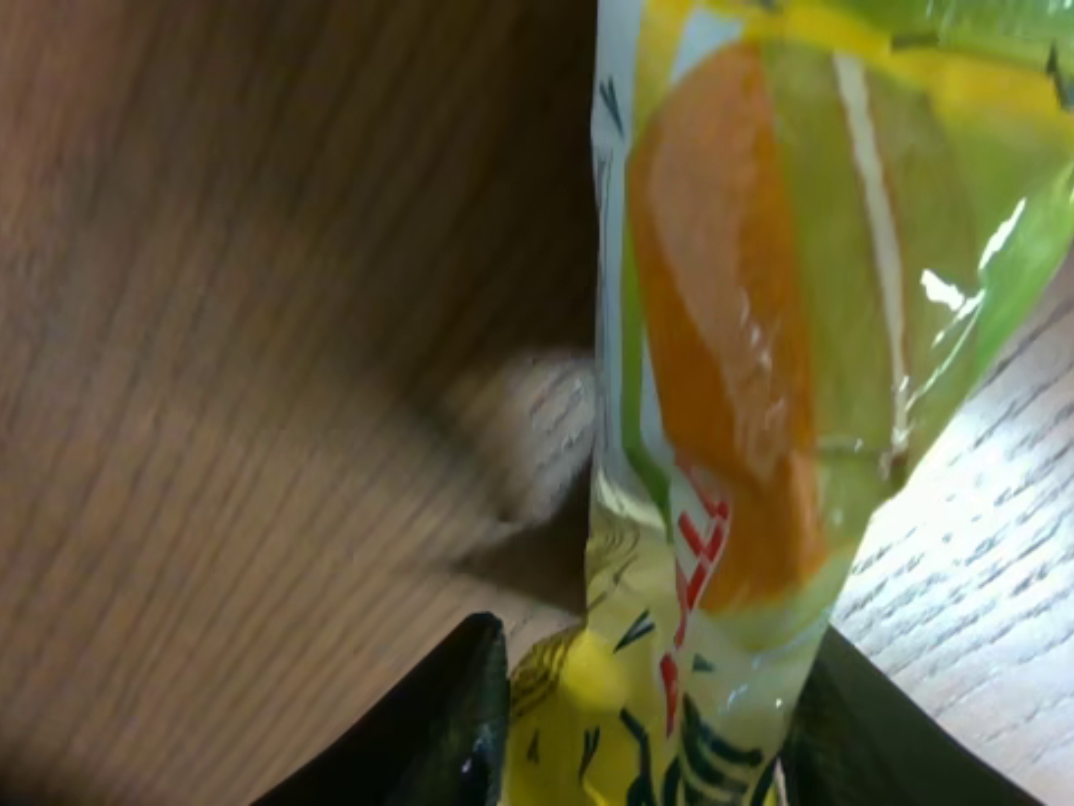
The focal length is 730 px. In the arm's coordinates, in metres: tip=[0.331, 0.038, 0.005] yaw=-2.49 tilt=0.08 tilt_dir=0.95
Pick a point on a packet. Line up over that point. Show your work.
Packet: pixel (860, 148)
Going straight down, the gripper lands at: (631, 666)
Error right in the picture ≈ 0.018 m
Error up in the picture ≈ 0.065 m
Picture right, in the arm's axes = (cos(yaw), sin(yaw)) = (cos(-2.49), sin(-2.49)) = (-0.795, -0.606)
Picture up, in the arm's axes = (-sin(yaw), cos(yaw)) = (0.606, -0.795)
Move = error right × picture right + error up × picture up = 0.018 × (-0.795, -0.606) + 0.065 × (0.606, -0.795) = (0.025, -0.063) m
New position = tip + move = (0.331, 0.038) + (0.025, -0.063) = (0.356, -0.025) m
Distance to move = √(0.025² + (-0.063)²) = 0.068 m
Lined up to begin with (within 0.02 m)? 0.068 ≥ 0.02, so no
